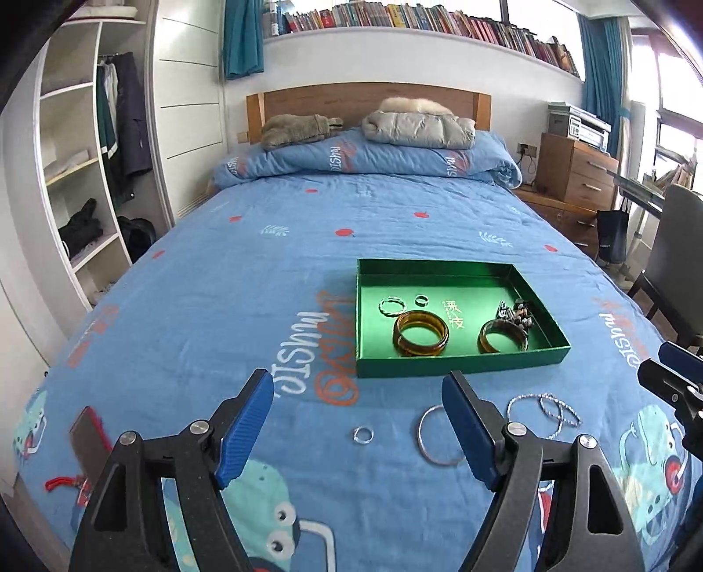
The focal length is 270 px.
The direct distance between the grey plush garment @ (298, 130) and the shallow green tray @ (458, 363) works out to 126.0 cm.
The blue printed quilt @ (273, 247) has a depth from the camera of 58.5 cm.
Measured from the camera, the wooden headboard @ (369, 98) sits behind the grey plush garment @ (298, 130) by 22.0 cm.
